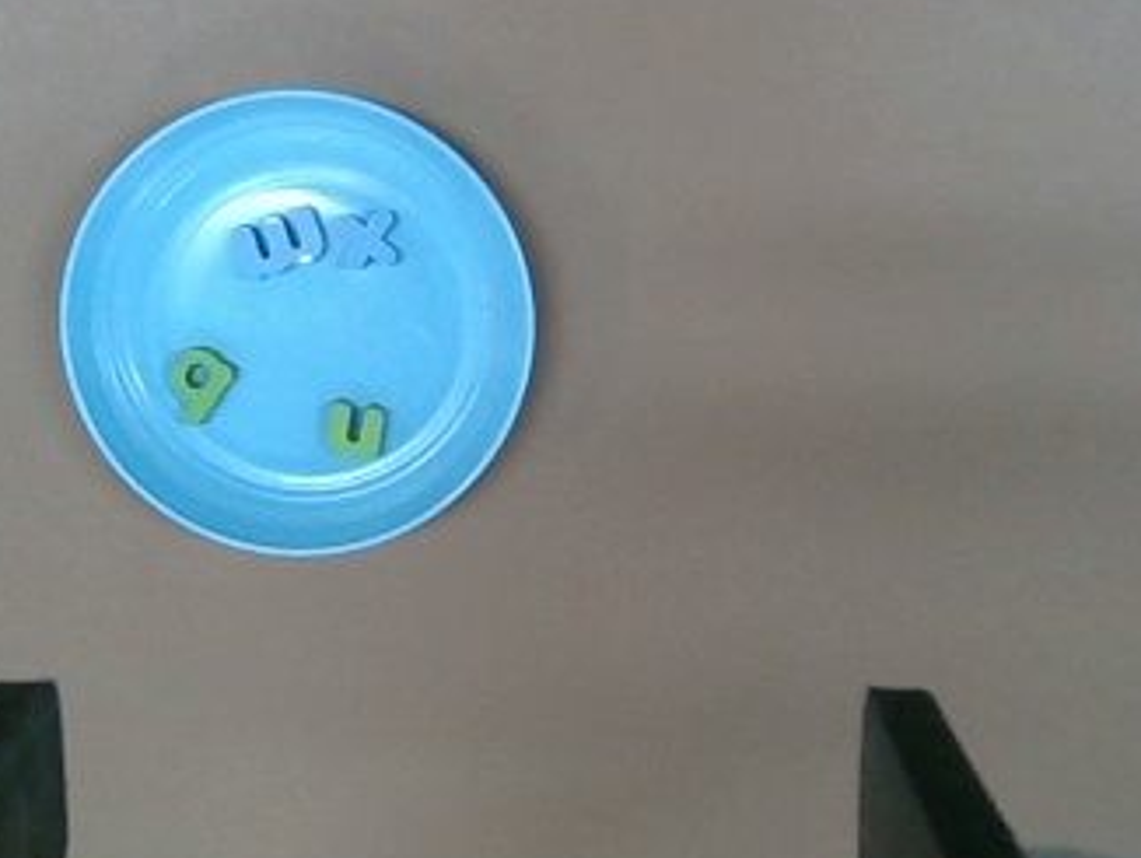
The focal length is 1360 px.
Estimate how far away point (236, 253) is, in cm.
58.8
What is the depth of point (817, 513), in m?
0.61
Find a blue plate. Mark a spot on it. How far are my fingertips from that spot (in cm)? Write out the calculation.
Where the fingertips would meet: at (461, 766), depth ≈ 16.4 cm
Blue plate: at (299, 299), depth ≈ 59.1 cm
Forward = object depth - fingertip depth = 59.1 - 16.4 = 42.7 cm
Right of the fingertips ≈ -9.7 cm
Down from the fingertips ≈ -4.2 cm
Total distance = √(forward² + right² + down²) = √(42.7² + (-9.7)² + (-4.2)²) = 44.0 cm
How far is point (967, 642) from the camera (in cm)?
62.4
